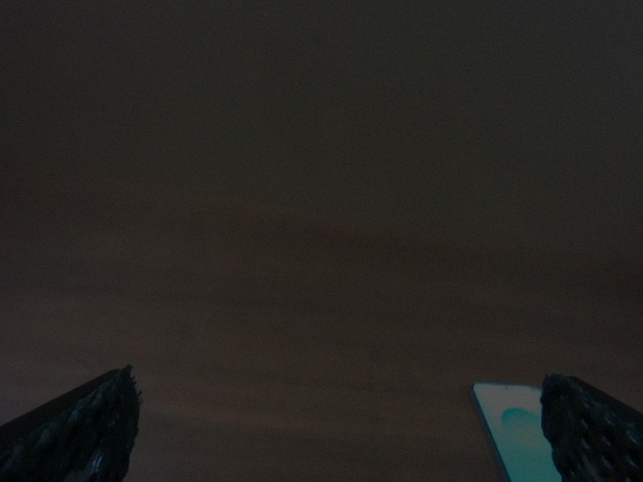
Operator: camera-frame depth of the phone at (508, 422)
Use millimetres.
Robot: Roughly 348 millimetres
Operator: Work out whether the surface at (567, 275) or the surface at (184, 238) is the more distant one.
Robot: The surface at (567, 275)
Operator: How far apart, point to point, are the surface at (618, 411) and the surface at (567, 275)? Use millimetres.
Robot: Roughly 624 millimetres
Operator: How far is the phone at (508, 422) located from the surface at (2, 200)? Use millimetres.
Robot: Roughly 602 millimetres
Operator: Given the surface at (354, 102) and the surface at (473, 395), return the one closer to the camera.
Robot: The surface at (473, 395)
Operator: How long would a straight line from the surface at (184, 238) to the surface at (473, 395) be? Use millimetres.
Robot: Roughly 364 millimetres
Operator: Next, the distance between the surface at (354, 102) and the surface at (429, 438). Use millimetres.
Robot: Roughly 422 millimetres
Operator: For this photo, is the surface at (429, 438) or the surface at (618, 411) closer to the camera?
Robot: The surface at (618, 411)
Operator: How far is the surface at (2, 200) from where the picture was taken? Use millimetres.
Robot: Roughly 539 millimetres
